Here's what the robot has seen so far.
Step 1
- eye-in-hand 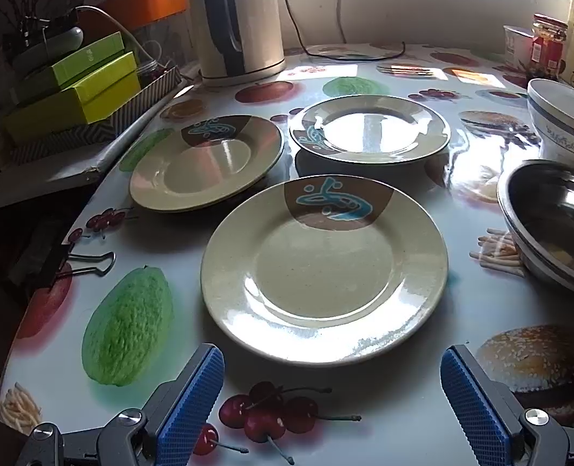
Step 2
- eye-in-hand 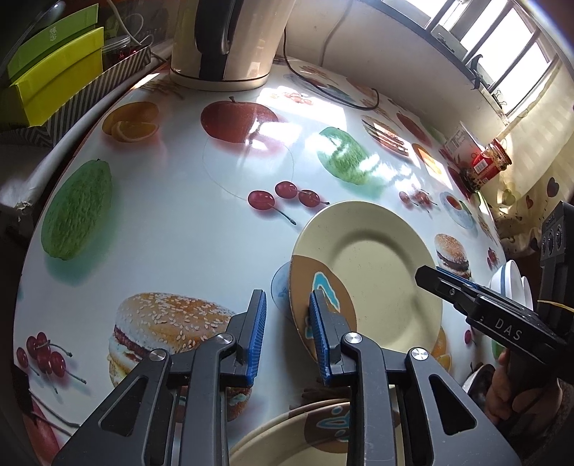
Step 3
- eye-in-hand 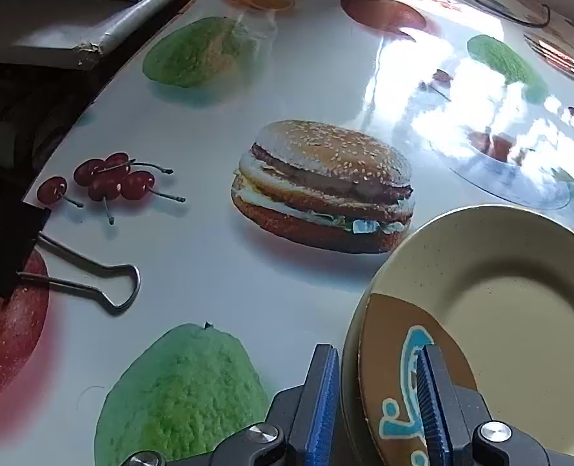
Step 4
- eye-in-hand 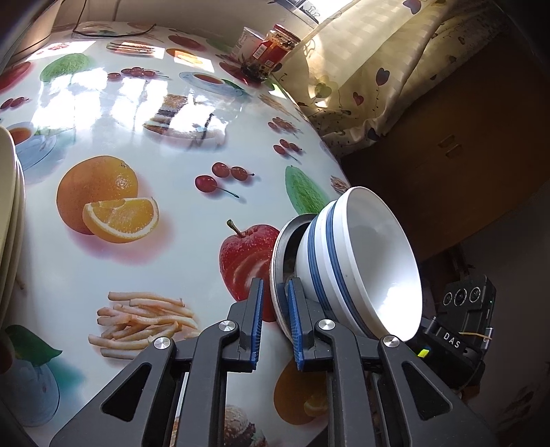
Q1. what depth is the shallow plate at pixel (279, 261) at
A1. 13.5 centimetres

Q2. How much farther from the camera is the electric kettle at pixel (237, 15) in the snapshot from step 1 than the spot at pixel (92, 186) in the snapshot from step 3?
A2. 22.3 centimetres

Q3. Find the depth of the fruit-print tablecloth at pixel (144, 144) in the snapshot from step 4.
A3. 14.4 centimetres

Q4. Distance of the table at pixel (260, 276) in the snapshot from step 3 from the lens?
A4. 17.4 centimetres

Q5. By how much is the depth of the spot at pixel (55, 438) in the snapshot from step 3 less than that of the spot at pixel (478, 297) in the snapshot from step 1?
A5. 4.1 centimetres

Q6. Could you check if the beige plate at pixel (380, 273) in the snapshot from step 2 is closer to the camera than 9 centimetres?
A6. no

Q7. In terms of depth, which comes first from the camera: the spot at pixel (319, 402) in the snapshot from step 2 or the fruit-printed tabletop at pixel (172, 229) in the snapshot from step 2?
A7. the spot at pixel (319, 402) in the snapshot from step 2

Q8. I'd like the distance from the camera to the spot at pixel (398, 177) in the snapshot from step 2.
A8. 24.8 centimetres

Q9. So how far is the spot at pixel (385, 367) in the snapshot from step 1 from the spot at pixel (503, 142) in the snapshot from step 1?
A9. 27.6 centimetres

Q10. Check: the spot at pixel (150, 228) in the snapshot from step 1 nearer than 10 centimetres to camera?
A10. no

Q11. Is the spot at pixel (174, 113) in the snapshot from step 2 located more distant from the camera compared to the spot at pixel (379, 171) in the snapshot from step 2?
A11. no

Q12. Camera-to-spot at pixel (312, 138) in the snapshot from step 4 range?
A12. 37.0 centimetres

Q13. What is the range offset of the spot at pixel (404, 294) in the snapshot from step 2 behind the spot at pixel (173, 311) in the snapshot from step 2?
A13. 4.6 centimetres

